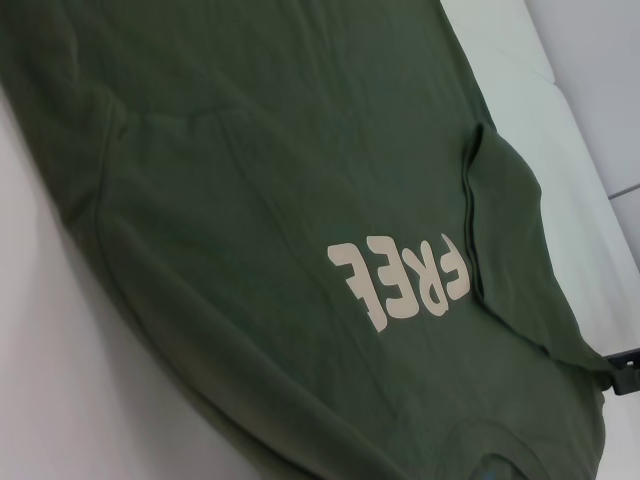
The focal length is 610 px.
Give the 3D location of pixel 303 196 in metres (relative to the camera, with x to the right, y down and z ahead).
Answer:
(-0.005, -0.027, 0.340)

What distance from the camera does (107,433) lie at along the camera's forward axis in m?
0.21

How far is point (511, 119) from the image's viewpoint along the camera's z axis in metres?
0.68

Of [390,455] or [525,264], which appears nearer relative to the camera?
[390,455]

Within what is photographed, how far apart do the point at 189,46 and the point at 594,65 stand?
0.79 m

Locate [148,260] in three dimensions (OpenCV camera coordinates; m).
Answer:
(-0.062, 0.006, 0.229)

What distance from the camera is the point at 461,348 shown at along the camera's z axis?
40.6 centimetres

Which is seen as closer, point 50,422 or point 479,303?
point 50,422

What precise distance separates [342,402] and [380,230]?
0.13 meters

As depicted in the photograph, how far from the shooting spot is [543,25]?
3.167 feet

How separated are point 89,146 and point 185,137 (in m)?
0.06

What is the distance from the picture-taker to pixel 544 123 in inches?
30.70

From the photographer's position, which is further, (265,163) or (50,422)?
(265,163)

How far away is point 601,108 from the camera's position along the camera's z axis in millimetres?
909

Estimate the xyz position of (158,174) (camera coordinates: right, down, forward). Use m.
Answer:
(-0.067, -0.030, 0.264)

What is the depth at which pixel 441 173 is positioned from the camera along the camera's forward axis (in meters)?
0.49

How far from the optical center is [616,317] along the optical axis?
695mm

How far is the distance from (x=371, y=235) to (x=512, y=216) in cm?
21.8

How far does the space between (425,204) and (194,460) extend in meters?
0.28

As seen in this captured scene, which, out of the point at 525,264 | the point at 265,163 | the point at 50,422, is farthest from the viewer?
the point at 525,264

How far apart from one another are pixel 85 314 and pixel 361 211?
0.659 ft

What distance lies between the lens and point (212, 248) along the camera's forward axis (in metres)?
0.27

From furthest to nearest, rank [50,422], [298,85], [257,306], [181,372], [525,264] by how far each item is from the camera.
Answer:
[525,264] → [298,85] → [257,306] → [181,372] → [50,422]
